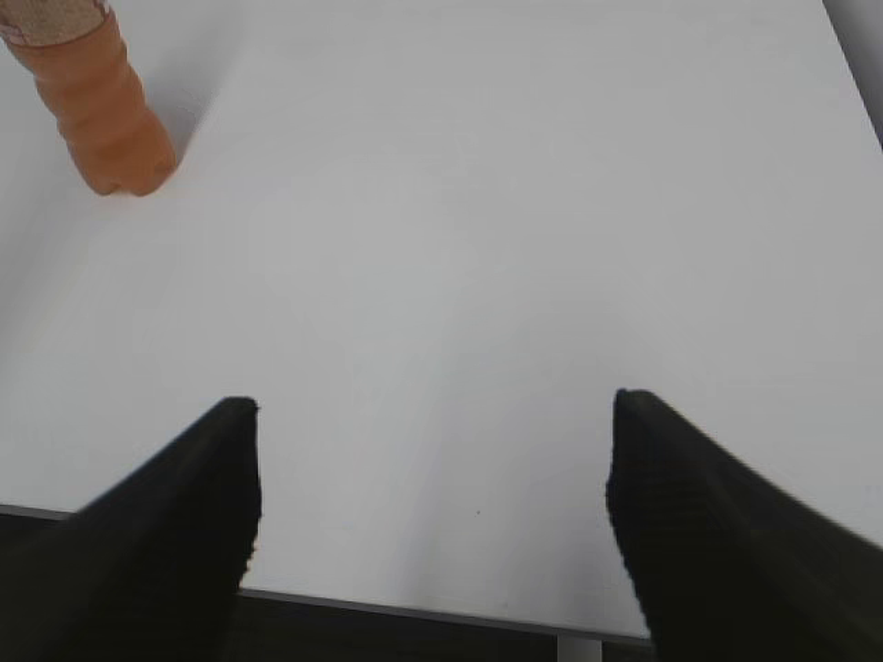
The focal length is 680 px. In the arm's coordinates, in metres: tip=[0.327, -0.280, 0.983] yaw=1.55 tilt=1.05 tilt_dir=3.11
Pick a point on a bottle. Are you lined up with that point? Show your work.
Bottle: pixel (120, 148)
Where the gripper would land if lowered vertically: (418, 653)
Offset right in the image ≈ -0.190 m
Offset up in the image ≈ 0.287 m
Image right, in the arm's axes = (cos(yaw), sin(yaw)) = (cos(1.55), sin(1.55)) = (0.021, 1.000)
Image up, in the arm's axes = (-sin(yaw), cos(yaw)) = (-1.000, 0.021)
Move = offset right · image right + offset up · image up = -0.190 · (0.021, 1.000) + 0.287 · (-1.000, 0.021) = (-0.291, -0.184) m
New position = tip + move = (0.327, -0.280) + (-0.291, -0.184) = (0.036, -0.464) m
Length of the move = √((-0.291)² + (-0.184)²) = 0.344 m
Lined up (within 0.02 m)? 0.344 ≥ 0.02, so no
